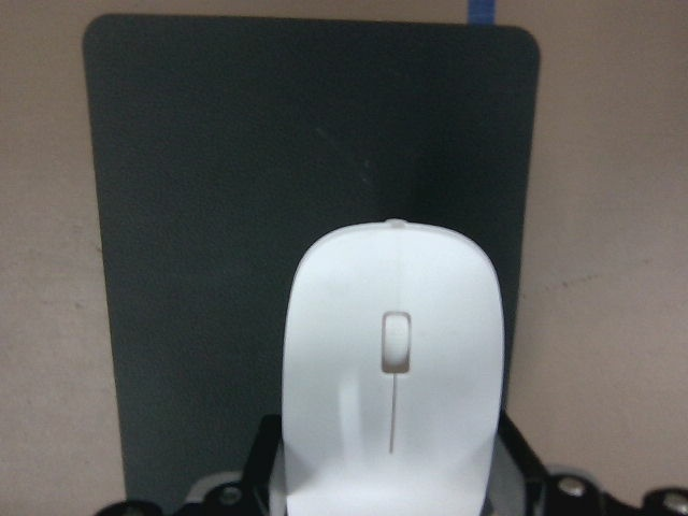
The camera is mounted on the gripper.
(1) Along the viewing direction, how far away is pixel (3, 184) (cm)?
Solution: 19 cm
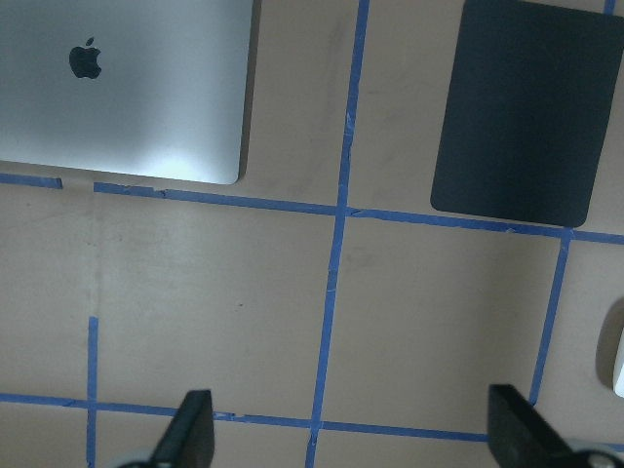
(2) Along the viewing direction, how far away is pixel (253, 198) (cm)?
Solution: 46 cm
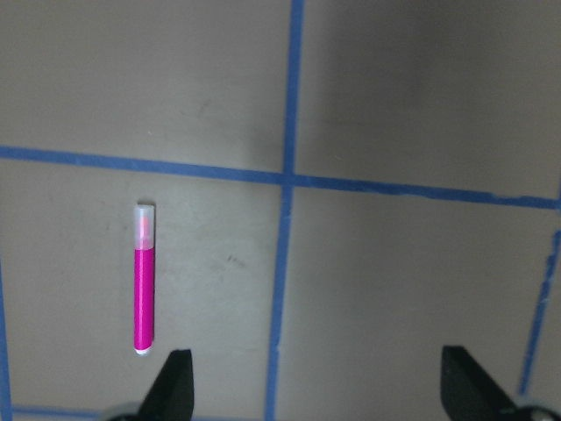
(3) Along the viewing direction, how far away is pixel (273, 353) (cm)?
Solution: 35 cm
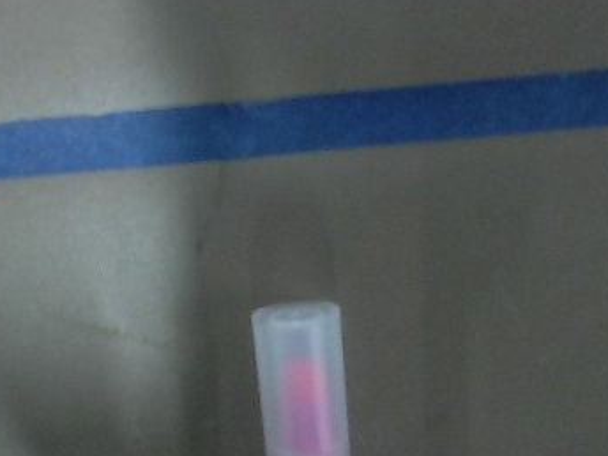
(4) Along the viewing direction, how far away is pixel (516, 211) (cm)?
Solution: 16 cm
